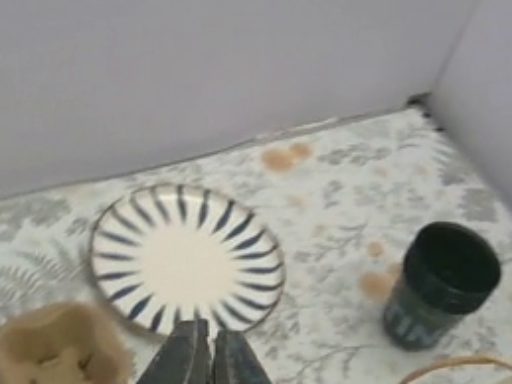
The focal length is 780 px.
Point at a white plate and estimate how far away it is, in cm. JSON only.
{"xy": [182, 252], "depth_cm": 81.7}
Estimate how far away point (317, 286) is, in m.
0.838
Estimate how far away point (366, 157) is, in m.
0.988
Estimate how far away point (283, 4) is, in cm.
83.3
